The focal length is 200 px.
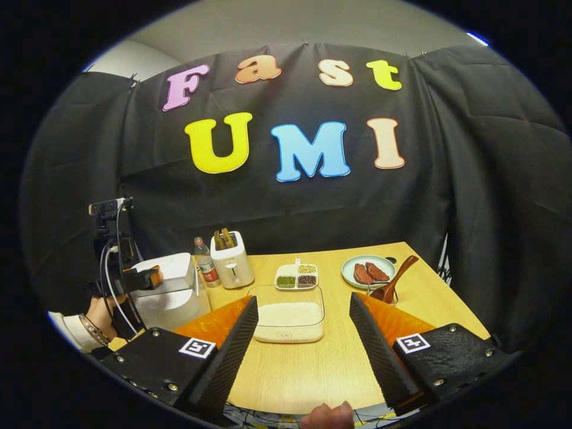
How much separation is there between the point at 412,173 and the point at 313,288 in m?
0.801

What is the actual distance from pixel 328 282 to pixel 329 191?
0.466 metres

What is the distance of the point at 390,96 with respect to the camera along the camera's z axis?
2.332 ft

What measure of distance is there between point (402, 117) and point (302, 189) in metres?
0.708

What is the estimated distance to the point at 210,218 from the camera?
35.01 inches

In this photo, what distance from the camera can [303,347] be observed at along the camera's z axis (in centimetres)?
36.3

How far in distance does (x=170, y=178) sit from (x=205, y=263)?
533 mm

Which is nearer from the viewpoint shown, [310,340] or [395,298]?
[310,340]

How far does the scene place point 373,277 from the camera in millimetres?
577

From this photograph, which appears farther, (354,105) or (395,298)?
(354,105)

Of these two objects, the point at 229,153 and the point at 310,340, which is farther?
the point at 229,153

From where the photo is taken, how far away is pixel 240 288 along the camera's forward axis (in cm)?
64.0

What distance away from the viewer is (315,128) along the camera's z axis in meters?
0.787

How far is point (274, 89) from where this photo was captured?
71.9cm

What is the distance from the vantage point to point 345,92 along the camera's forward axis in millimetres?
726

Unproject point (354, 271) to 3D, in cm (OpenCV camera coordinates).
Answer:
(24.9, 23.6, 63.8)

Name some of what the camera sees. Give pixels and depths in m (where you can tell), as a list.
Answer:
- bottle (207, 268): 0.614 m
- wooden desk (329, 369)
- white rice cooker (170, 289): 0.384 m
- toaster (232, 262): 0.598 m
- chopstick holder (385, 296): 0.399 m

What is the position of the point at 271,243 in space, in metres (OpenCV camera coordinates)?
(-0.071, 0.166, 0.939)
